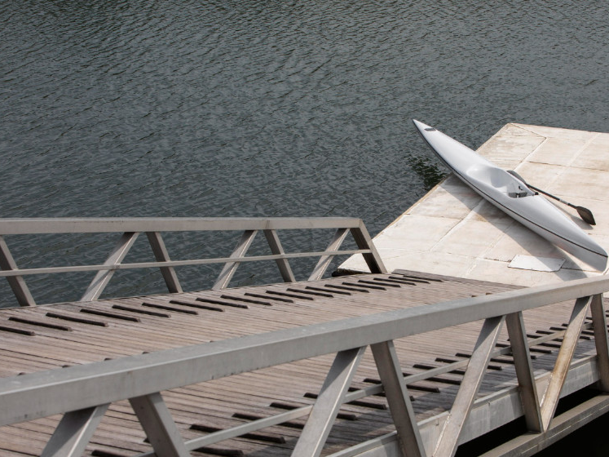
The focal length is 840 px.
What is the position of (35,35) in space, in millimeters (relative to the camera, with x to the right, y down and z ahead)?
(-9438, -6771, 29766)

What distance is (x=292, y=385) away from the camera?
5637 millimetres

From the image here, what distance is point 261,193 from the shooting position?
62.8 feet

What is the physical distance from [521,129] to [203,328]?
54.5ft

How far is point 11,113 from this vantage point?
23.1 meters

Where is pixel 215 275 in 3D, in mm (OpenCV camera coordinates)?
(-1657, 875, 15689)

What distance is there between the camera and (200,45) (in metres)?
29.6

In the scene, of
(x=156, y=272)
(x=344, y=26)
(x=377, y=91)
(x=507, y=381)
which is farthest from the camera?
(x=344, y=26)

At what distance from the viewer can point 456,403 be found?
5103mm

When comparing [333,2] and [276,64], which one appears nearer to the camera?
[276,64]

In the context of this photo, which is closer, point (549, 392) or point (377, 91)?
point (549, 392)

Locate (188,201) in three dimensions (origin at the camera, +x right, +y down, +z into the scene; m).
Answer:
(-2.54, -0.58, 18.49)

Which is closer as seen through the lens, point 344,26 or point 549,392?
point 549,392

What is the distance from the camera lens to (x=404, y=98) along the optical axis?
25.3 meters

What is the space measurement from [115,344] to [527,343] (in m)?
3.01

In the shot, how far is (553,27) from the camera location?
3251cm

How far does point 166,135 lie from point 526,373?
57.6 feet

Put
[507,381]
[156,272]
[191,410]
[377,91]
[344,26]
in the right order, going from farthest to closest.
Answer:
[344,26], [377,91], [156,272], [507,381], [191,410]

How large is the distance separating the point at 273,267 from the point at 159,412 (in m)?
13.0

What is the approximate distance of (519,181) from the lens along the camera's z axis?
16.7 meters

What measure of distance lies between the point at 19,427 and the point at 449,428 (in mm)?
2478

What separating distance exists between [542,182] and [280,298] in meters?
10.9

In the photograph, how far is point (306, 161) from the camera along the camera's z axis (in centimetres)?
2086
